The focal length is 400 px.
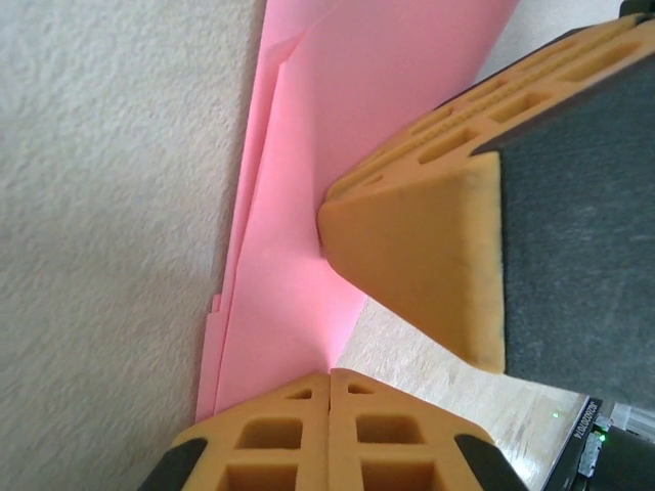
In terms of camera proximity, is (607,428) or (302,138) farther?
(607,428)

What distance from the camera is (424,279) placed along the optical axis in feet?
0.209

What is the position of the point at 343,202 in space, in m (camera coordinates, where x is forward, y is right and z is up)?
(0.074, 0.004, 0.008)

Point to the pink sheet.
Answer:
(308, 184)

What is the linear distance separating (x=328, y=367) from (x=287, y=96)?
6.1cm

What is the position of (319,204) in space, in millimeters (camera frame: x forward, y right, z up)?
(83, -1, 8)

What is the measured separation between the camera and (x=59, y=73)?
0.160 feet

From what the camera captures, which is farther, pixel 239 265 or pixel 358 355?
pixel 358 355

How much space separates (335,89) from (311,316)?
0.048 metres

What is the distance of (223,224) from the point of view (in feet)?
0.225

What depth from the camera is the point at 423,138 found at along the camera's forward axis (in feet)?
0.261

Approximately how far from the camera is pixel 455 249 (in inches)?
2.23

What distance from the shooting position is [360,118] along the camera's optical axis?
86 millimetres

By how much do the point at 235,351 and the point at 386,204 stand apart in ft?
0.129

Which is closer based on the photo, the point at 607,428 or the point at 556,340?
the point at 556,340

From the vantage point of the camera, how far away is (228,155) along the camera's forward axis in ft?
0.218

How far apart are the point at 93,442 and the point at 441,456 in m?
0.053

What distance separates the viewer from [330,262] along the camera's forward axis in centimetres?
8.5
